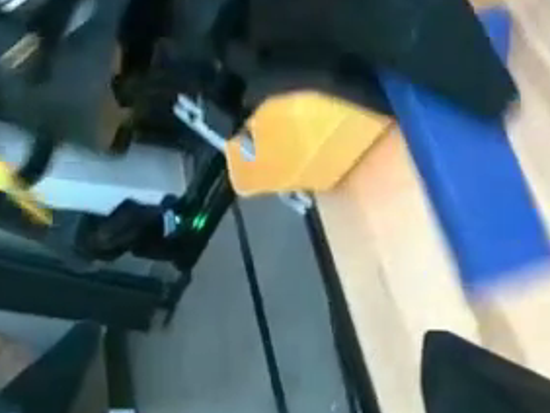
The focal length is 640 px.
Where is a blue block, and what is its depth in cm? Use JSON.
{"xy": [459, 143], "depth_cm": 18.0}
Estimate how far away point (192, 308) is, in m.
3.172
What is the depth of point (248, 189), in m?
0.506
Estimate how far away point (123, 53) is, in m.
0.175
